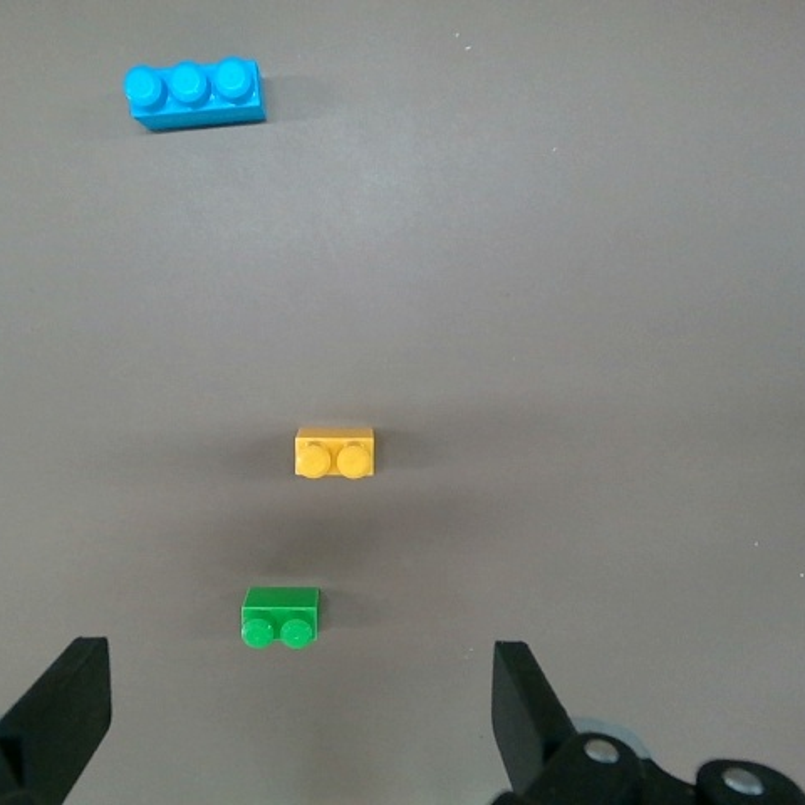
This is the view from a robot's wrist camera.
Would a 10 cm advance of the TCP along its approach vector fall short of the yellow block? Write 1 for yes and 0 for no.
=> 1
